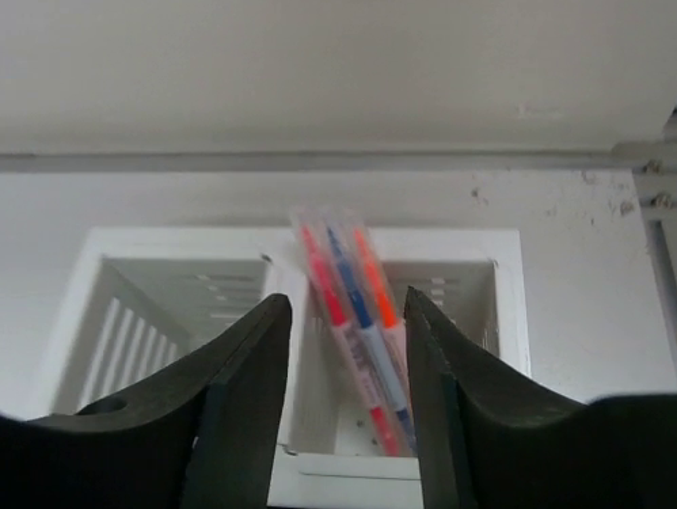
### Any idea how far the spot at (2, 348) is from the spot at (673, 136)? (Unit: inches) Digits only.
20.0

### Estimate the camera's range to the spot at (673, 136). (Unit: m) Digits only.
0.394

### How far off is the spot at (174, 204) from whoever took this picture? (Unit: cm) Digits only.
41.0

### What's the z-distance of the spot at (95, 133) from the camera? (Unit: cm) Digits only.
43.9

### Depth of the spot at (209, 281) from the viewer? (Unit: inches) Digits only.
9.6

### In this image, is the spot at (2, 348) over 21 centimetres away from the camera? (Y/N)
Y

